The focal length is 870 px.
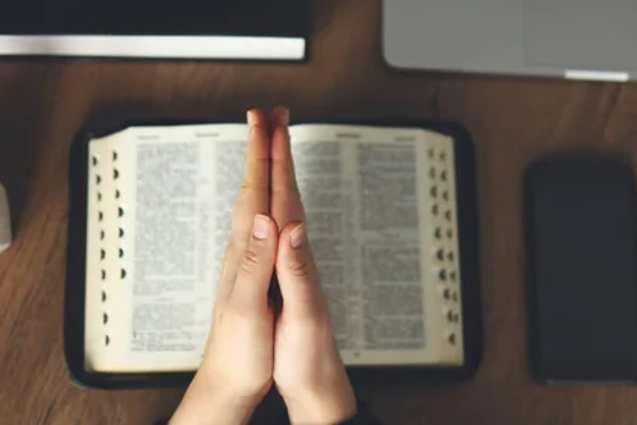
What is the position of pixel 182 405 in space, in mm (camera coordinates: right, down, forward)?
(-98, 139, 618)

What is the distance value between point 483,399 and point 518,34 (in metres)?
0.28

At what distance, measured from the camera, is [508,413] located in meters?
0.65

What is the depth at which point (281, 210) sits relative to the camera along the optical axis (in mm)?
615

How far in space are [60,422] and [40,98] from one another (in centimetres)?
25

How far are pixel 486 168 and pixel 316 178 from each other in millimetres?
136

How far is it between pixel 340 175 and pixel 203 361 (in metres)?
0.17

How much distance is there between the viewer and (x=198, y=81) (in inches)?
27.1

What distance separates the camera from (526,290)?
2.20ft

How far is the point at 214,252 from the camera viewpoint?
2.13ft

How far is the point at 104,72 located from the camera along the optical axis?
0.68 metres

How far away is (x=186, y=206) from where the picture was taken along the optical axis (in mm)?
655

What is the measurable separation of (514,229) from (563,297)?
6 centimetres

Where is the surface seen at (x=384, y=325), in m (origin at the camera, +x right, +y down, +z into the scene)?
(0.05, 0.08, 0.65)

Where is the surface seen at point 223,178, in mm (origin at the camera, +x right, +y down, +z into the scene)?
(-72, -25, 658)

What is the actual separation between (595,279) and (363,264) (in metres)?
0.17

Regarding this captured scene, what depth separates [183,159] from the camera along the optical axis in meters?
0.66

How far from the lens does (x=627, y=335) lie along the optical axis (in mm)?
655
